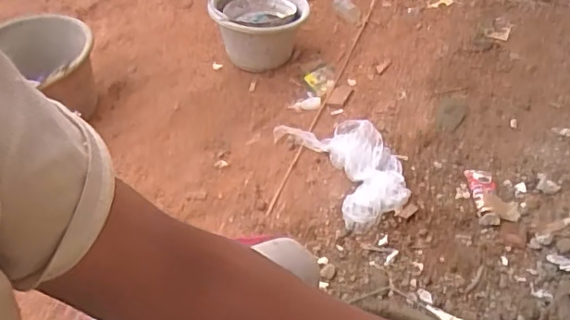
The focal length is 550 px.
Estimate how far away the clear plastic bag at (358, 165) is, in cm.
113.8
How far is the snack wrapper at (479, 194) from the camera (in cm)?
103.0
